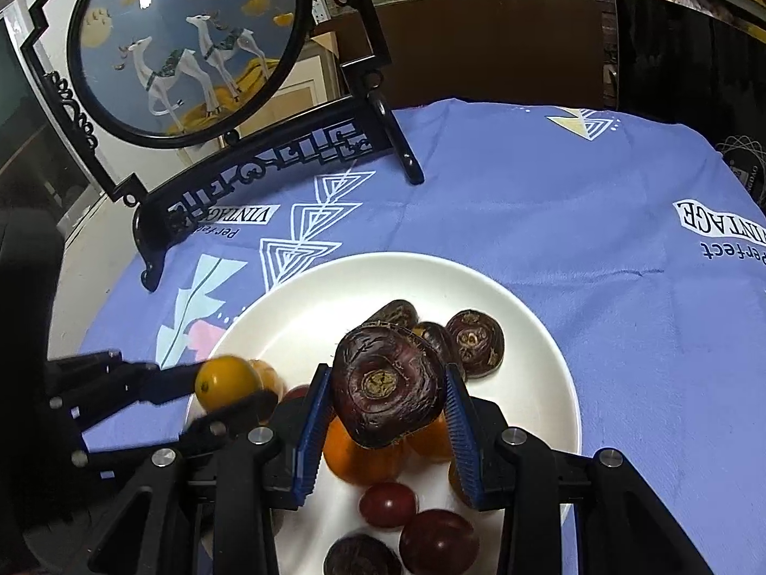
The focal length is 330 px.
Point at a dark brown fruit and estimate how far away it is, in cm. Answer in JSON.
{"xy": [478, 336], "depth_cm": 19.1}
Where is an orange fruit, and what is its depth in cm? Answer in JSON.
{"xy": [225, 380], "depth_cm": 14.4}
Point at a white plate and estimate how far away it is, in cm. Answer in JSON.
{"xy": [294, 329], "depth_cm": 25.0}
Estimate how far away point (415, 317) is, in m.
0.208
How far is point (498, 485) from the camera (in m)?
0.064
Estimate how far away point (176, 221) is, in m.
0.396
